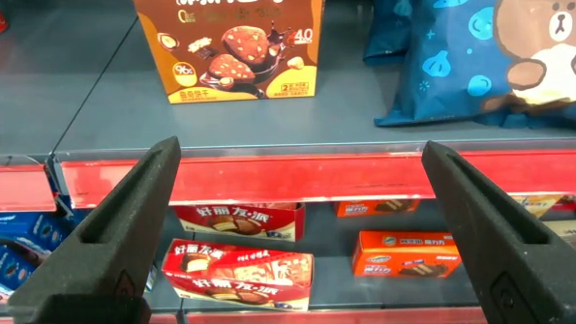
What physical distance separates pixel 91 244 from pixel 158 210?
0.086ft

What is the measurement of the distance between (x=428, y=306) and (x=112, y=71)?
0.59 m

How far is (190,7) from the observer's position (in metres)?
0.23

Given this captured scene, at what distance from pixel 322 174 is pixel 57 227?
0.55 meters

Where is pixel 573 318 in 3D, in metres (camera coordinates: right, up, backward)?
(0.056, -0.031, -0.064)

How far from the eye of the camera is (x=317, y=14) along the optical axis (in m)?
0.23

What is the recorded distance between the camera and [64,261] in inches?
2.68

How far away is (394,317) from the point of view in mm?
550

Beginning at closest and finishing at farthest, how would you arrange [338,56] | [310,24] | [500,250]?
[500,250] < [310,24] < [338,56]

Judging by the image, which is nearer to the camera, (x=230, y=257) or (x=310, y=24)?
(x=310, y=24)

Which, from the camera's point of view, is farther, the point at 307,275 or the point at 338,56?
the point at 307,275

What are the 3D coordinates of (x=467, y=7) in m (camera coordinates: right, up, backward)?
(0.120, 0.104, -0.212)

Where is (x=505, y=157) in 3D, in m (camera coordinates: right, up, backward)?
(0.171, 0.004, -0.252)

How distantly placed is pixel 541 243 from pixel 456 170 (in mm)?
30

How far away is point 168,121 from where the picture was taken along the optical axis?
0.888 ft

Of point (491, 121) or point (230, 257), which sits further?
point (230, 257)

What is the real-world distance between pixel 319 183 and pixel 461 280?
0.47 meters

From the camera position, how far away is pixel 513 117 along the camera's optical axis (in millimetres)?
253

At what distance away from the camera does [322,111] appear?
0.28 metres

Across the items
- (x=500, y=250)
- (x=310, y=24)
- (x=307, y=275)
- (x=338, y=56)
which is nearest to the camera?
(x=500, y=250)

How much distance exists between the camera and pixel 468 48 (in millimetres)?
217

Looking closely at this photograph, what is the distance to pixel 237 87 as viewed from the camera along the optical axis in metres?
0.28

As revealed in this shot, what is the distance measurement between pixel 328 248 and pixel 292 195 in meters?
0.39
